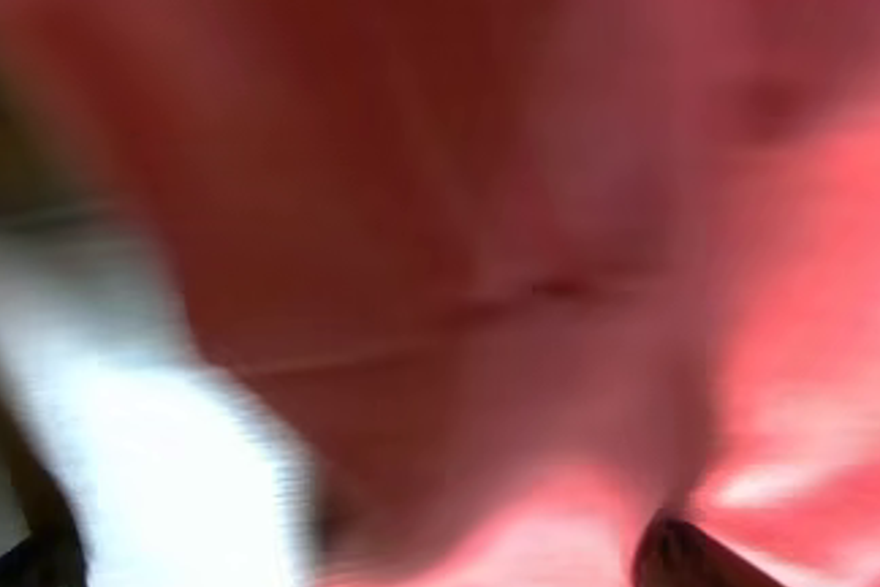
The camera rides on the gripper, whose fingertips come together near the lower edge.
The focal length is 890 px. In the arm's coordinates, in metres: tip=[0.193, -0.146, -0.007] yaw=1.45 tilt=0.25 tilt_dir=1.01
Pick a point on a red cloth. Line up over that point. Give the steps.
Red cloth: at (634, 96)
Where the gripper would land: (346, 533)
Error right in the image ~ 0.026 m
Error up in the image ~ 0.052 m
Image right, in the arm's axes = (cos(yaw), sin(yaw)) = (cos(1.45), sin(1.45)) = (0.121, 0.993)
Image up, in the arm's axes = (-sin(yaw), cos(yaw)) = (-0.993, 0.121)
Move = error right * image right + error up * image up = 0.026 * (0.121, 0.993) + 0.052 * (-0.993, 0.121) = (-0.048, 0.032) m
Target = tip + move = (0.193, -0.146) + (-0.048, 0.032) = (0.145, -0.114) m
Distance to move = sqrt((-0.048)**2 + 0.032**2) = 0.058 m
Lined up already (within 0.02 m)? 0.058 >= 0.02, so no
